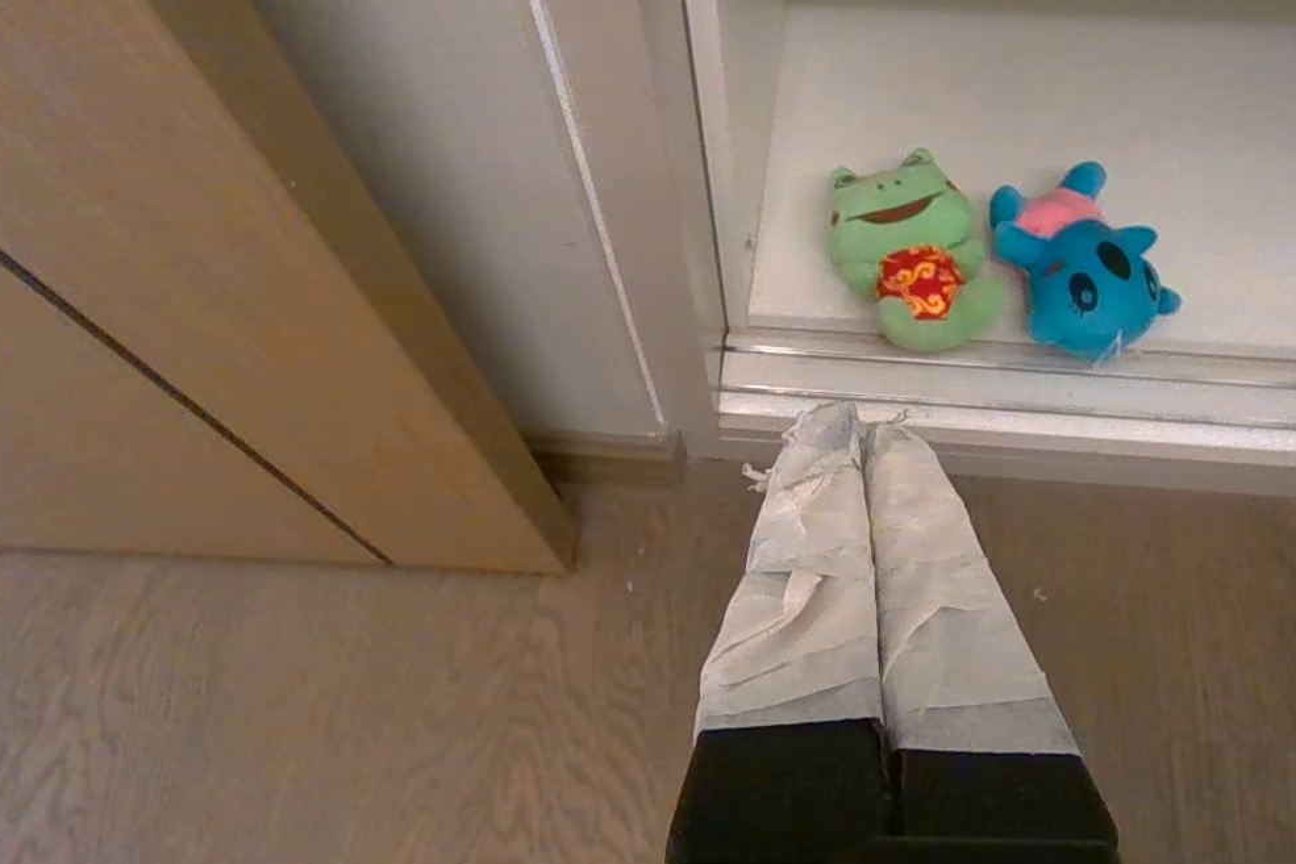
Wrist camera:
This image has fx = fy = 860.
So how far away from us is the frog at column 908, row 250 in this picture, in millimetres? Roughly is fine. 720
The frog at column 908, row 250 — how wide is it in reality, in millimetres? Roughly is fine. 122
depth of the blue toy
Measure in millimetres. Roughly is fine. 679
